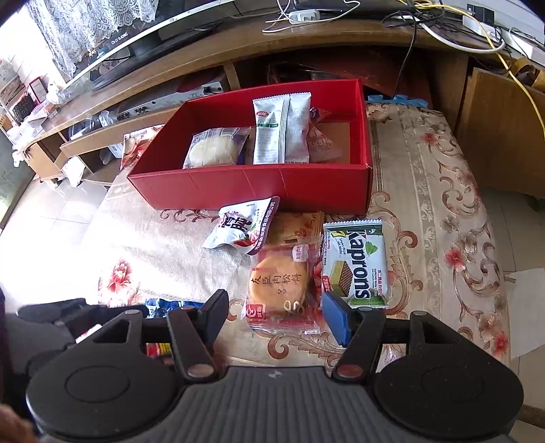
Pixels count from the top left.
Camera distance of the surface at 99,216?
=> About 0.362 meters.
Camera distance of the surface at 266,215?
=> About 0.243 meters.
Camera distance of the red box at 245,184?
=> About 0.246 meters.
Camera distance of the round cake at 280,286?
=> About 0.210 meters.
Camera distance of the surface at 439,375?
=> About 0.047 meters.
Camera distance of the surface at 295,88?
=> About 0.314 meters.
